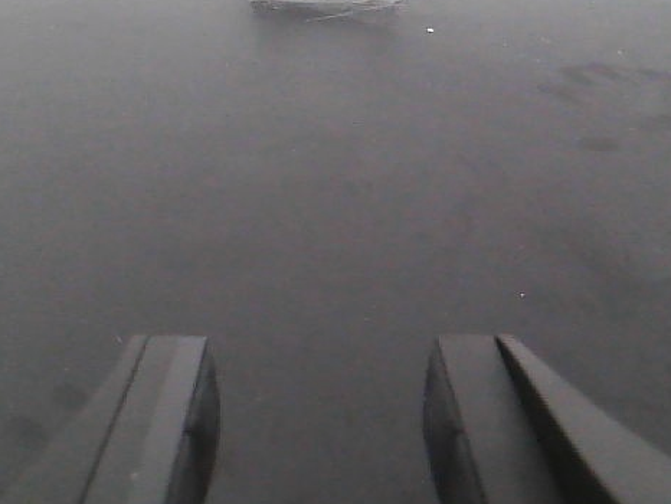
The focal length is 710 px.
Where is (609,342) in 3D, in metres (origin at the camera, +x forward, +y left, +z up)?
(0.393, -0.147, -0.048)

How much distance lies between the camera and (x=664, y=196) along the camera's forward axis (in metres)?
0.48

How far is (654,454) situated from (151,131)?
1.581ft

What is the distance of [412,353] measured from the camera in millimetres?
384

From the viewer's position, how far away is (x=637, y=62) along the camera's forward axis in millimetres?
602

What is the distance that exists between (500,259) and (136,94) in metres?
0.31

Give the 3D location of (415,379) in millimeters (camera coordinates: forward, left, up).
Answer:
(372, -41, -65)

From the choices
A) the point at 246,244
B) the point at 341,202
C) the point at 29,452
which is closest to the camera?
the point at 29,452

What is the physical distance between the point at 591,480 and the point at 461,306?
0.33 m

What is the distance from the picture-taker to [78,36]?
62.1 cm

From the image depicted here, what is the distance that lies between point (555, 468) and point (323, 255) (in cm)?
34.9

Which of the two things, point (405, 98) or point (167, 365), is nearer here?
point (167, 365)

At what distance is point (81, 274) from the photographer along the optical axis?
1.374ft

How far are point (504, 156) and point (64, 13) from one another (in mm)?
431

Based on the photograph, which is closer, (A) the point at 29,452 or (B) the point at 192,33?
(A) the point at 29,452

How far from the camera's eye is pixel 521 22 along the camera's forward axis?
0.65 m

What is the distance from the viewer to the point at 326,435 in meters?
0.35

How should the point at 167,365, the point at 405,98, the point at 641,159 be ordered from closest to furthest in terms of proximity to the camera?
the point at 167,365 < the point at 641,159 < the point at 405,98

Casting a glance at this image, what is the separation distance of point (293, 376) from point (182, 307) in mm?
79

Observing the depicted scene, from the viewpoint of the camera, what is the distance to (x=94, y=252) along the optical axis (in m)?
0.43

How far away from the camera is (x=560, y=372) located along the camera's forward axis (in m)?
0.38

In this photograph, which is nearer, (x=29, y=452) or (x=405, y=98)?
(x=29, y=452)

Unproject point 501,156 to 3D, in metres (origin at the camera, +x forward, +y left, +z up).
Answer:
(0.507, -0.118, 0.068)
